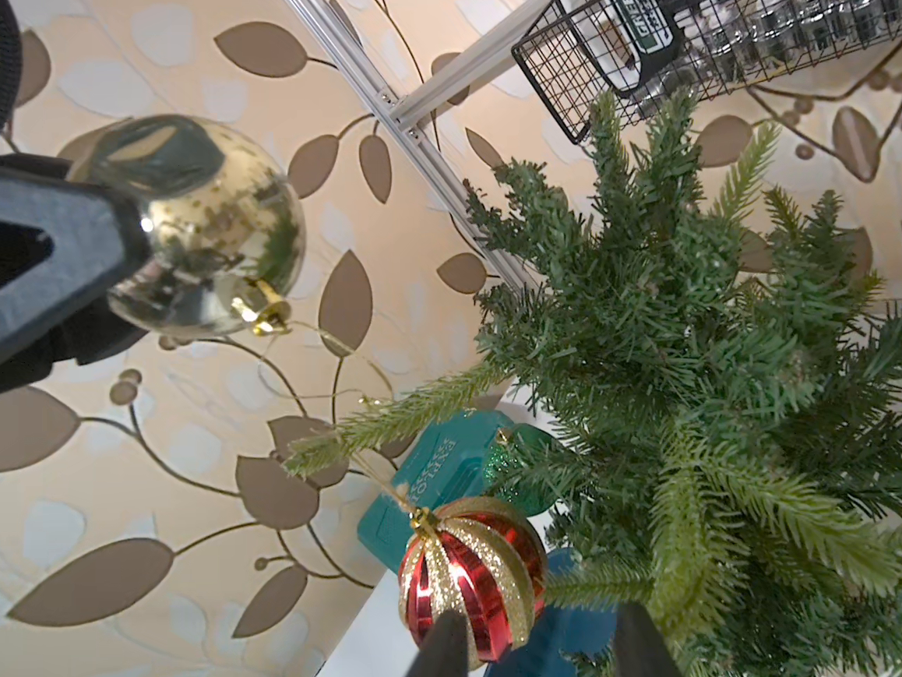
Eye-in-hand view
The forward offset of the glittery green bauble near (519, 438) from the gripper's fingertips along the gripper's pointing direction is 0.190 m.
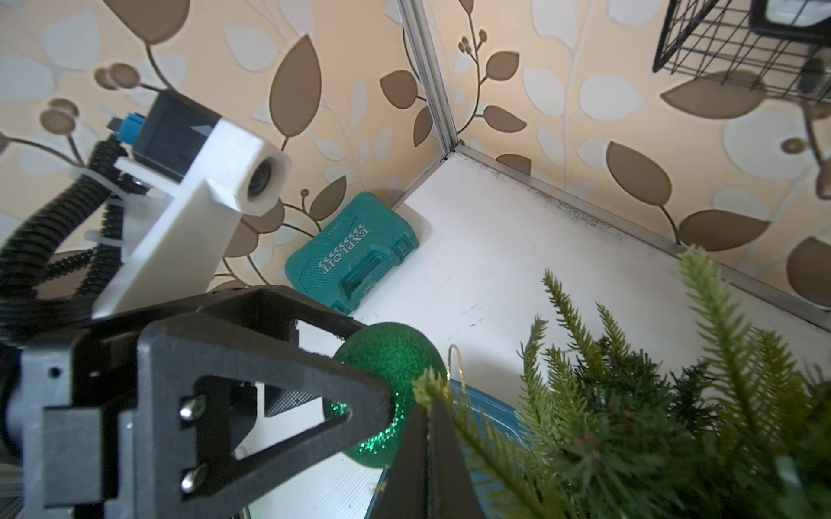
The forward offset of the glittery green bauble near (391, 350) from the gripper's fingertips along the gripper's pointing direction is 0.030 m.
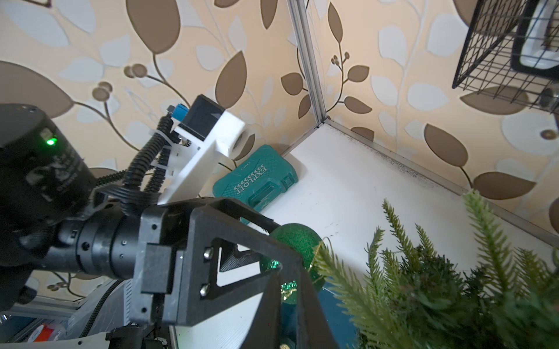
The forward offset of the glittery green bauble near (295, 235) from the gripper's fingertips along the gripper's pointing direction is 0.054 m.
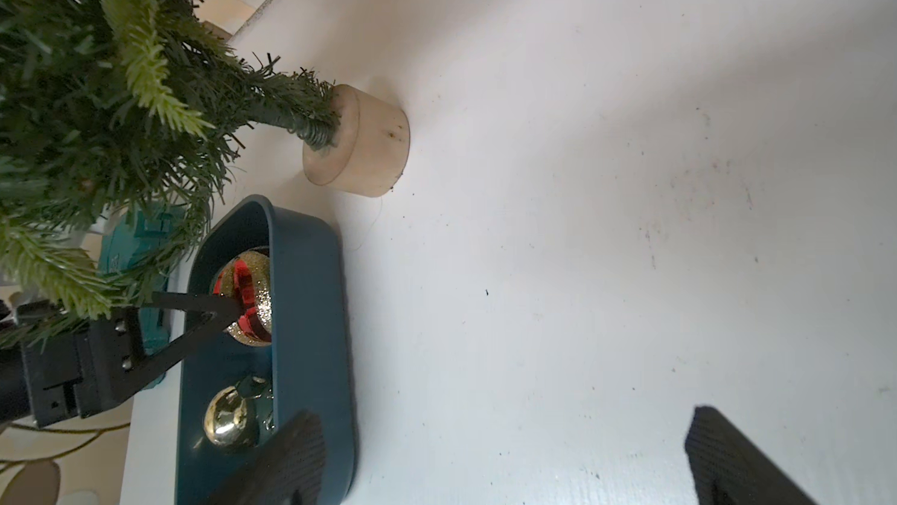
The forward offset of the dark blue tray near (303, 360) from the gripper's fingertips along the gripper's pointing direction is 0.155 m.
